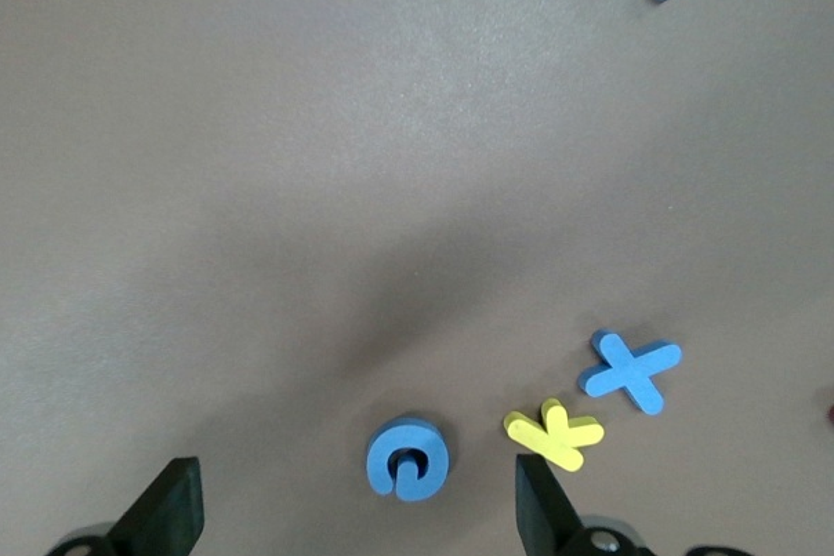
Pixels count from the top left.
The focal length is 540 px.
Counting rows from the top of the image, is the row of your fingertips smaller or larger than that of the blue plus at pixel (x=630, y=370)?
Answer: The row number is larger for the fingertips.
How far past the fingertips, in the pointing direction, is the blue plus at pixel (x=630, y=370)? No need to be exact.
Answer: Roughly 4 centimeters ahead of the tips.
